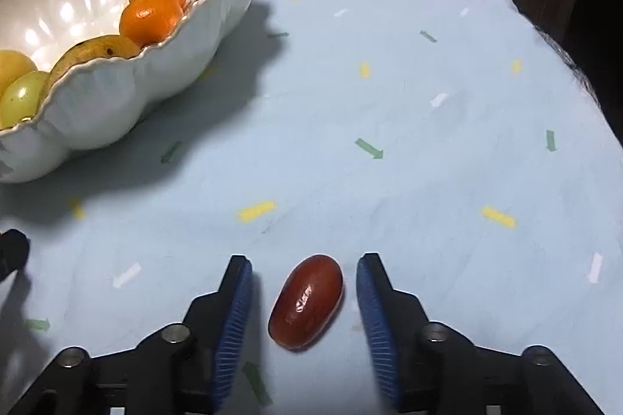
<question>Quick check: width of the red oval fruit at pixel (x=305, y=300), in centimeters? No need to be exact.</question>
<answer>Around 2 cm.</answer>
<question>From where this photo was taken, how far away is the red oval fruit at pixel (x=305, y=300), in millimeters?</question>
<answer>Around 108 mm.</answer>
